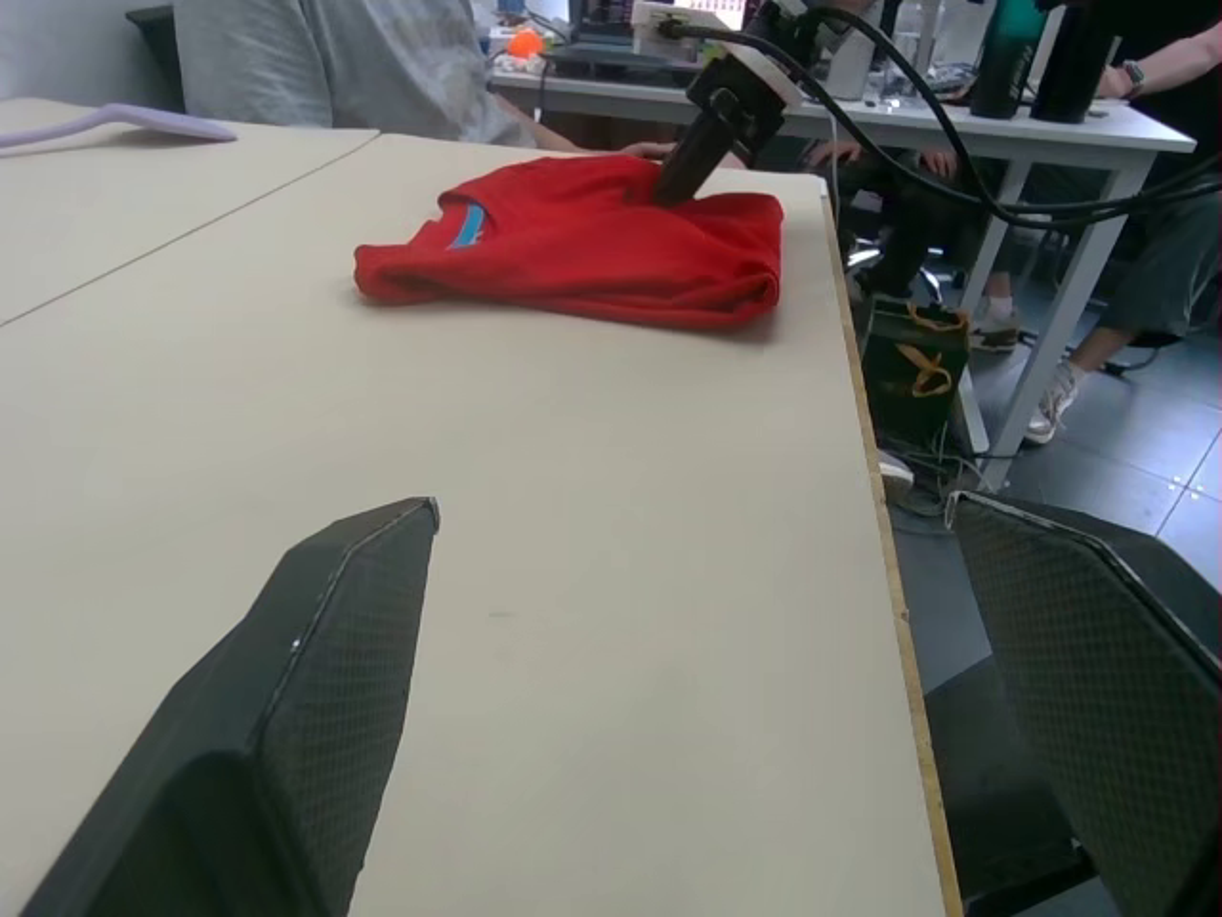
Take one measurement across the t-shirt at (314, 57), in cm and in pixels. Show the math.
True size ≈ 32.3 cm
Edge pixels: (180, 46), (484, 72)
Apparent size = √((484 - 180)² + (72 - 46)²) = 305 px
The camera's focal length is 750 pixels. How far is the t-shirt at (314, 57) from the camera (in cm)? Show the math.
Depth = focal length · true size / apparent size = 750 · 32.3 / 305 = 79.4 cm
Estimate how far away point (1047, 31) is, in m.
0.950
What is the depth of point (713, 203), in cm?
47.9
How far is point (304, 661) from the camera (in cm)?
6.3
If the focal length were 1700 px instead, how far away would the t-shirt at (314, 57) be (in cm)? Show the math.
Depth = focal length · true size / apparent size = 1700 · 32.3 / 305 = 180.0 cm
